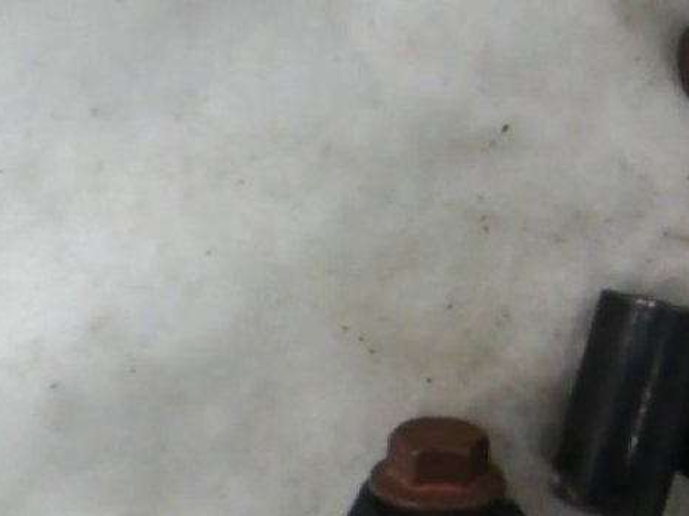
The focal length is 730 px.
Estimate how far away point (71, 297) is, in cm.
11.2
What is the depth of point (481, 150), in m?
0.112
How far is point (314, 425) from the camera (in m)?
0.117
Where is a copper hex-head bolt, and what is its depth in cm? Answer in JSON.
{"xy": [438, 469], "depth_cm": 10.7}
